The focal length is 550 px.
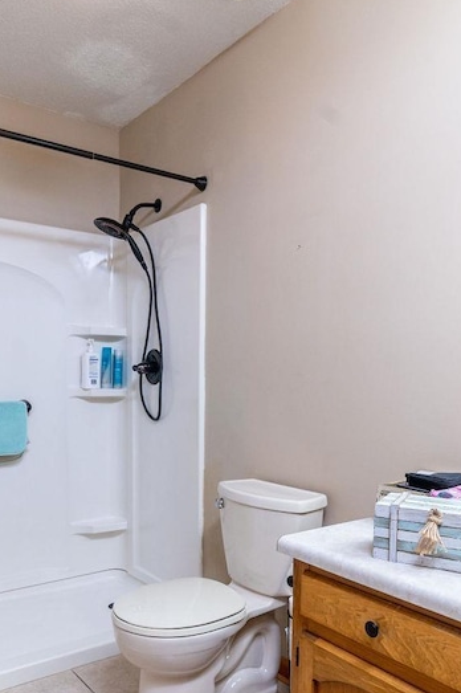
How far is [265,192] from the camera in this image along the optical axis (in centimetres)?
210

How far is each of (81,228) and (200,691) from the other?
2.23m

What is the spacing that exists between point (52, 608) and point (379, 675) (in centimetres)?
191

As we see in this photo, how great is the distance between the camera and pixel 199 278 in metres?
2.39

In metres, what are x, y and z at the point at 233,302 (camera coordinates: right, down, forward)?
(0.01, -0.16, 2.22)

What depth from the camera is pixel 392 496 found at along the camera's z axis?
1.16 metres

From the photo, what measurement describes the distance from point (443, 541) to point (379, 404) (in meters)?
0.67

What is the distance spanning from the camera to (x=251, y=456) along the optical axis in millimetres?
2096

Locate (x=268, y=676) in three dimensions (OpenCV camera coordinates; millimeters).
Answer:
(134, 1166, 1815)

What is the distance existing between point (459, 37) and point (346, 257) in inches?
23.7

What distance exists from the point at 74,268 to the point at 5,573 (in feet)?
5.02

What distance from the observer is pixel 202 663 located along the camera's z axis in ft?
5.11

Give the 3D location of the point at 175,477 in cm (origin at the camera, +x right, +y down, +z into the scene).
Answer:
(-26, 62, 250)

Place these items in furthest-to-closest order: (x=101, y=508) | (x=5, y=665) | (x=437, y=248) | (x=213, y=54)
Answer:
(x=101, y=508), (x=213, y=54), (x=5, y=665), (x=437, y=248)

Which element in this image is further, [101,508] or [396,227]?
[101,508]

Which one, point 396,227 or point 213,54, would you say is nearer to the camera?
point 396,227

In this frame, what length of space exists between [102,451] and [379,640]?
6.82 feet

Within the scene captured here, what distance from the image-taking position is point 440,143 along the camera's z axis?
158 cm

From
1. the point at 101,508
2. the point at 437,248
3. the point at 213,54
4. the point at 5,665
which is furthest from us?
the point at 101,508

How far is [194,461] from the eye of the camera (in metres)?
2.39

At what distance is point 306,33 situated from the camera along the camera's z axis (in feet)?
6.53

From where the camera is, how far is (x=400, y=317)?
1.62m

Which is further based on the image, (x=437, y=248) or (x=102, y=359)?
(x=102, y=359)
